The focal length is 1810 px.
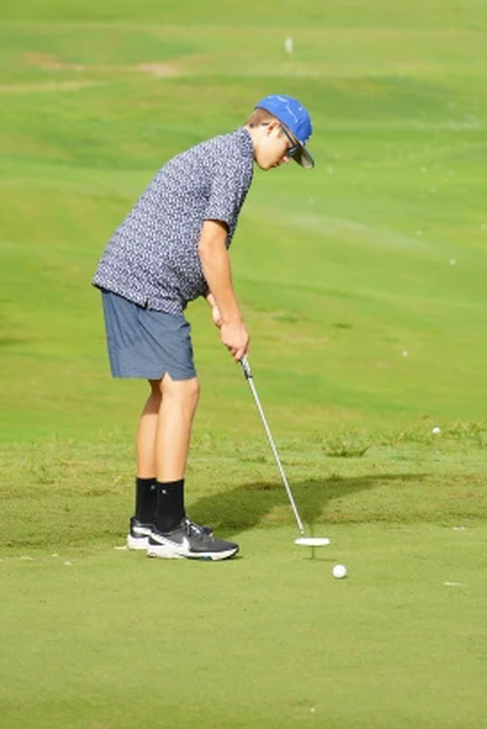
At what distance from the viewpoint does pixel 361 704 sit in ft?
18.5

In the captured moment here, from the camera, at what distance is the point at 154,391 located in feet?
28.5

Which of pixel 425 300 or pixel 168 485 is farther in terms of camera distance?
pixel 425 300

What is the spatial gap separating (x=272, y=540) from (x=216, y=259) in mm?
1505

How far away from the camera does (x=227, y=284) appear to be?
8284 mm

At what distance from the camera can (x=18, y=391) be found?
1510cm

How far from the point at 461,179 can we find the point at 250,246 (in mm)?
11632

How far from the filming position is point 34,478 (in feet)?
36.4

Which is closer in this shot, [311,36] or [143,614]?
[143,614]

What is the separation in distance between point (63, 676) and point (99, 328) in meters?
11.8

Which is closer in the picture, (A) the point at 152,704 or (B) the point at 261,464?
(A) the point at 152,704

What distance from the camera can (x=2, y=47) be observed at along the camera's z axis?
192 ft

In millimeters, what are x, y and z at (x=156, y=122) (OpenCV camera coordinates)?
(-2196, -6085, 45146)

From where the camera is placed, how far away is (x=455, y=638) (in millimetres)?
6509

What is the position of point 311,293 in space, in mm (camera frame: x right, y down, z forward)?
(756, -796, 20184)

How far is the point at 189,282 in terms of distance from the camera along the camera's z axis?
8.43 metres

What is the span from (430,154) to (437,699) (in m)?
33.9

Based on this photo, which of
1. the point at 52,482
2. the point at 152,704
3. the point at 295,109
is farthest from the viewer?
the point at 52,482

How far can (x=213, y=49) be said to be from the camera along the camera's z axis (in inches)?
2339

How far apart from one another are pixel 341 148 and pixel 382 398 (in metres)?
25.2

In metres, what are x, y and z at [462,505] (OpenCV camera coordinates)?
(1.22, 0.78, 10.12)

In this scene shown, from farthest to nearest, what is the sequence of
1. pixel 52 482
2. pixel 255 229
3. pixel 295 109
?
1. pixel 255 229
2. pixel 52 482
3. pixel 295 109

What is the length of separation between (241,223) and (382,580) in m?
17.6
